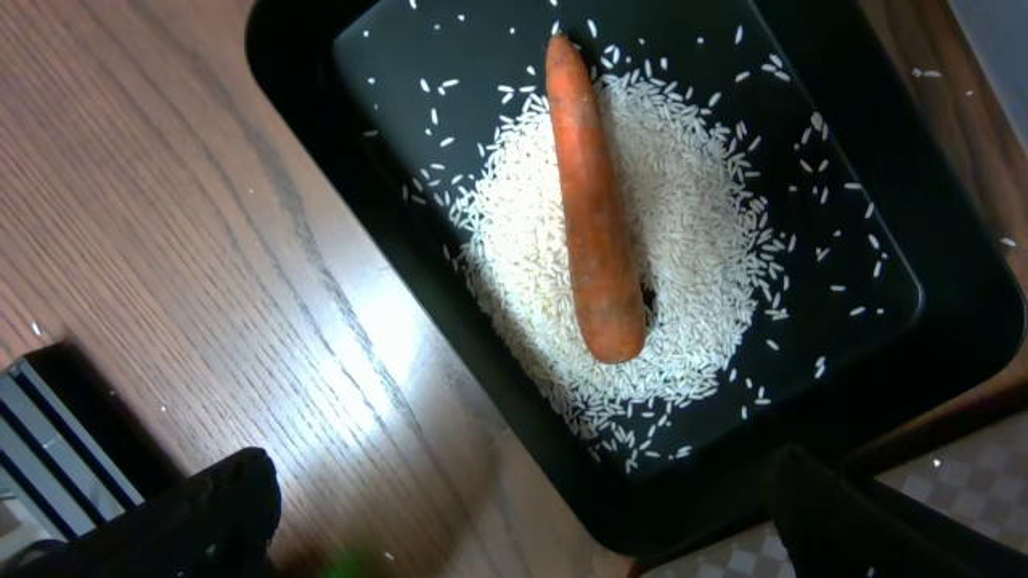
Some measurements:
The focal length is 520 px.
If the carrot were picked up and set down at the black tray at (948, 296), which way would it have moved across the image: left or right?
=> right
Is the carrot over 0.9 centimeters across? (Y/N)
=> Y
